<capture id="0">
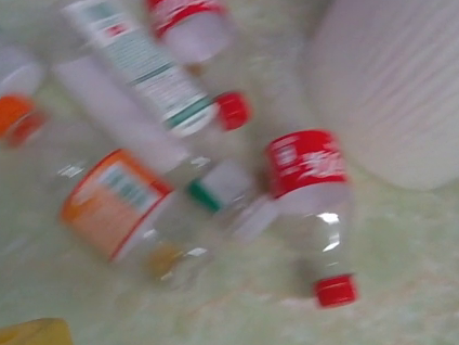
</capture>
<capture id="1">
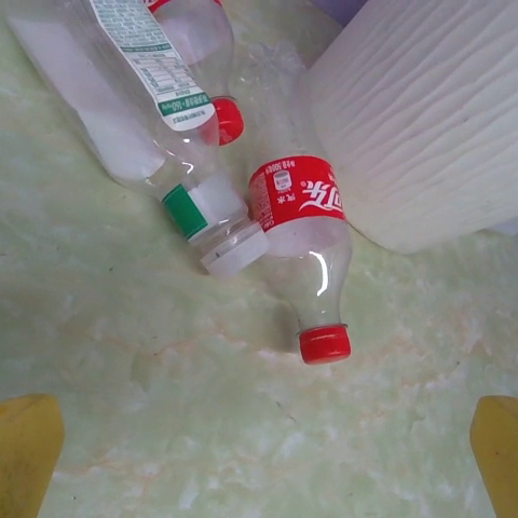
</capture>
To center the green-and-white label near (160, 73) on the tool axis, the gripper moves 5.8 centimeters to the left and 4.9 centimeters up.
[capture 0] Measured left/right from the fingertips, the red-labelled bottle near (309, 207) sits 1.7 centimeters to the right.
